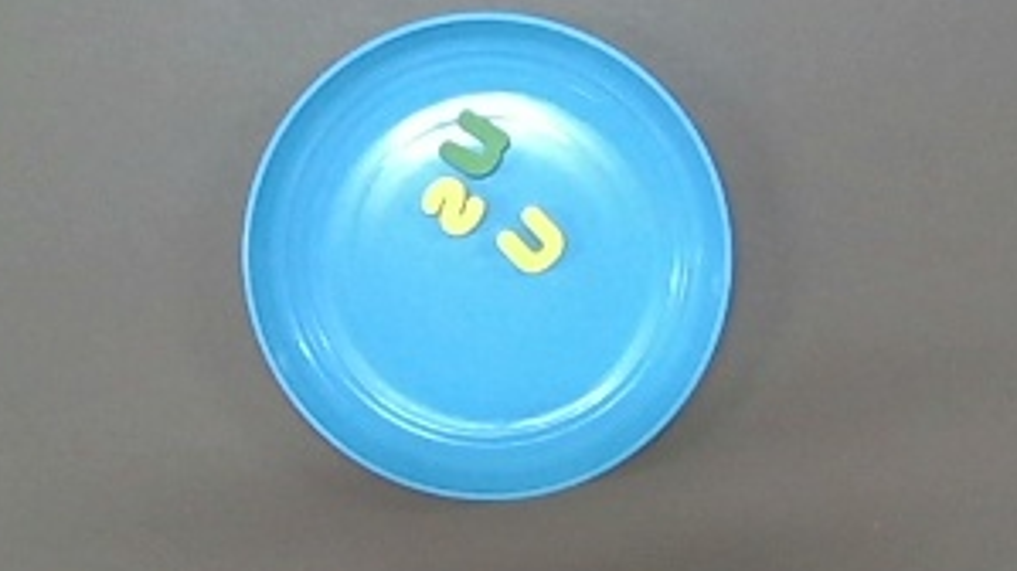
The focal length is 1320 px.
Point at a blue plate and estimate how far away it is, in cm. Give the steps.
Location: (481, 385)
Opposite edges: (243, 258), (732, 258)
Apparent span = 732 - 243 = 489 px
True span ≈ 19.7 cm
Depth = focal length × true span / apparent span = 1320 × 19.7 / 489 = 53.2 cm
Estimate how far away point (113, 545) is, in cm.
57.4
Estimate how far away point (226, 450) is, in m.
0.568
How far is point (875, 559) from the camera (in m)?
0.583
